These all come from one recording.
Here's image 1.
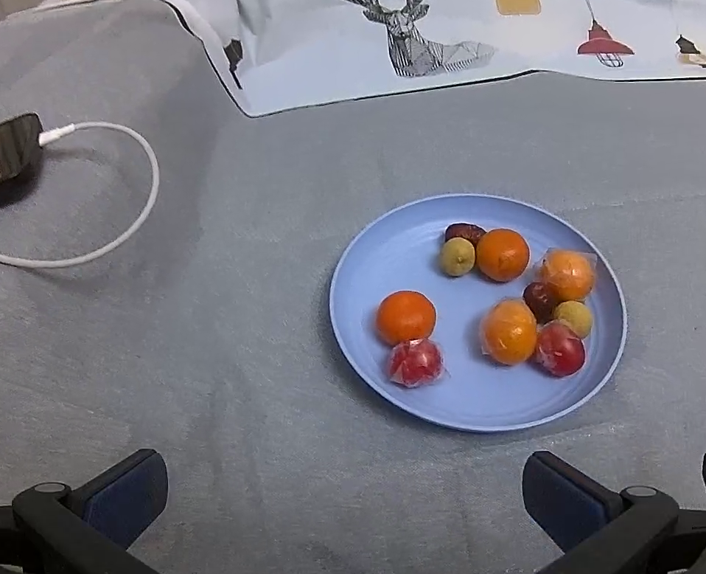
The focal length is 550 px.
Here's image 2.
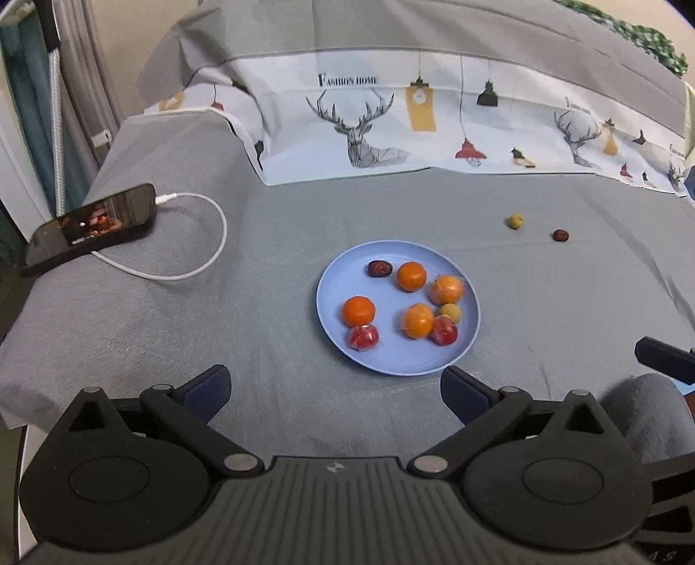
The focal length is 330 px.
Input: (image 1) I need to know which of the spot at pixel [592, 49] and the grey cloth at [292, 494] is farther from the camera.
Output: The spot at pixel [592, 49].
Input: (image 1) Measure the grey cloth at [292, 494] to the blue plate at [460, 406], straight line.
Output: 11.5 centimetres.
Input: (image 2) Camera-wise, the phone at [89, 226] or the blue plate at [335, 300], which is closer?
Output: The phone.
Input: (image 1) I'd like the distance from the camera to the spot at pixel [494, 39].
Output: 60.4 centimetres.
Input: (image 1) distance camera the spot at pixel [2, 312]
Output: 22.8 centimetres.
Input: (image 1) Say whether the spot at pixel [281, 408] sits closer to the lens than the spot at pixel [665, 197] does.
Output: Yes.
